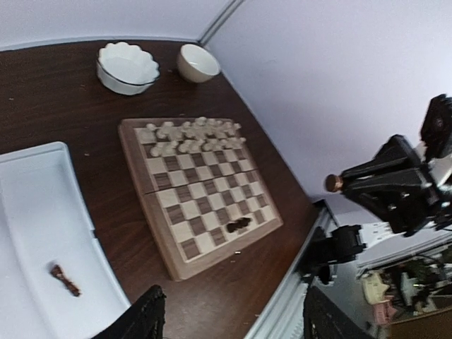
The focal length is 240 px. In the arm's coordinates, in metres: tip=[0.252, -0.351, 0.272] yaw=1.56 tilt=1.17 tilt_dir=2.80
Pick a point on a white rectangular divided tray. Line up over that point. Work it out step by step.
White rectangular divided tray: at (46, 225)
Spot straight below the gripper: (116, 306)
Offset right in the image ≈ -0.122 m
Offset up in the image ≈ 0.078 m
Image right, in the arm's axes = (cos(yaw), sin(yaw)) = (cos(1.56), sin(1.56)) = (0.011, 1.000)
Image up, in the arm's axes = (-sin(yaw), cos(yaw)) = (-1.000, 0.011)
Move = offset right × image right + offset up × image up = -0.122 × (0.011, 1.000) + 0.078 × (-1.000, 0.011) = (-0.079, -0.121) m
New position = tip + move = (0.252, -0.351) + (-0.079, -0.121) = (0.173, -0.472) m
Length of the move = √((-0.079)² + (-0.121)²) = 0.145 m
Lined up before moving (within 0.02 m)? 0.145 ≥ 0.02, so no
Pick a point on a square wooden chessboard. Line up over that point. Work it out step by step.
Square wooden chessboard: at (193, 191)
Spot straight below the gripper: (116, 306)
Offset right in the image ≈ 0.089 m
Offset up in the image ≈ 0.210 m
Image right, in the arm's axes = (cos(yaw), sin(yaw)) = (cos(1.56), sin(1.56)) = (0.011, 1.000)
Image up, in the arm's axes = (-sin(yaw), cos(yaw)) = (-1.000, 0.011)
Move = offset right × image right + offset up × image up = 0.089 × (0.011, 1.000) + 0.210 × (-1.000, 0.011) = (-0.209, 0.091) m
New position = tip + move = (0.252, -0.351) + (-0.209, 0.091) = (0.043, -0.260) m
Length of the move = √((-0.209)² + 0.091²) = 0.228 m
Lined up before moving (within 0.02 m)? 0.228 ≥ 0.02, so no
